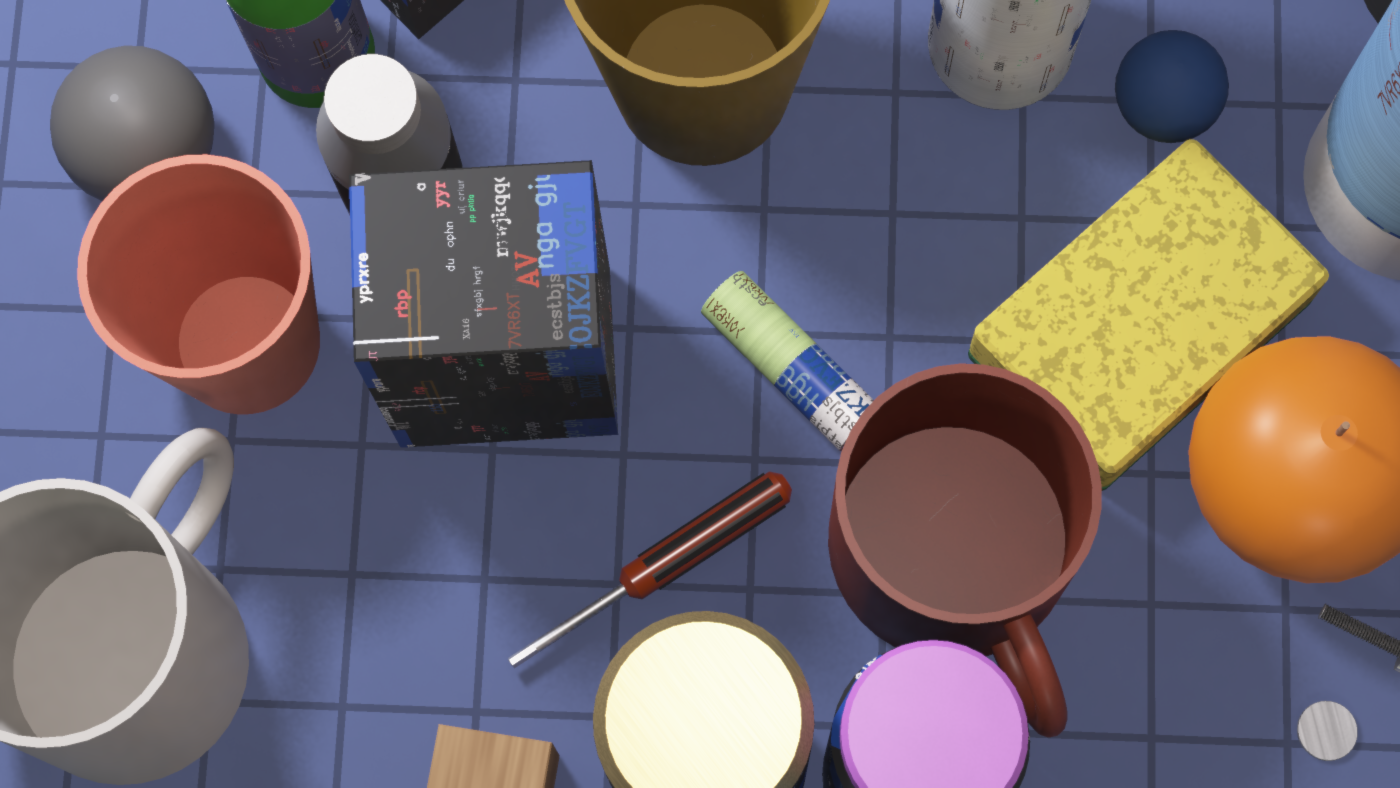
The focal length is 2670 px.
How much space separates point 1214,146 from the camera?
96.1 centimetres

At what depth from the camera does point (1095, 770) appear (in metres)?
0.906

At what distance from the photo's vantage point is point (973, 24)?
0.897 meters

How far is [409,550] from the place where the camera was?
929 mm

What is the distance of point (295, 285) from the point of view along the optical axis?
0.933m

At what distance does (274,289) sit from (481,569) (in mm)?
126

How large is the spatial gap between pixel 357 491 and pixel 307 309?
0.087 metres

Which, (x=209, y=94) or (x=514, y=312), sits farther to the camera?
(x=209, y=94)

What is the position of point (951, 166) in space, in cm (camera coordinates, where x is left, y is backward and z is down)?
(-9.1, -96.1, -8.2)

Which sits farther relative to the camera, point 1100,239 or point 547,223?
point 1100,239

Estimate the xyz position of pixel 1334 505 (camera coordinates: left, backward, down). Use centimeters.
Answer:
(-20.3, -85.5, 3.6)

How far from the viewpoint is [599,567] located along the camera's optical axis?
3.040ft

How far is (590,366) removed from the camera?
84.6 cm

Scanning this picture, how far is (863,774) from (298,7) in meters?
0.317

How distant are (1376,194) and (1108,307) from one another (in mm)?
96

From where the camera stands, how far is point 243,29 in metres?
0.913

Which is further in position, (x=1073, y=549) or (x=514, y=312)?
(x=1073, y=549)
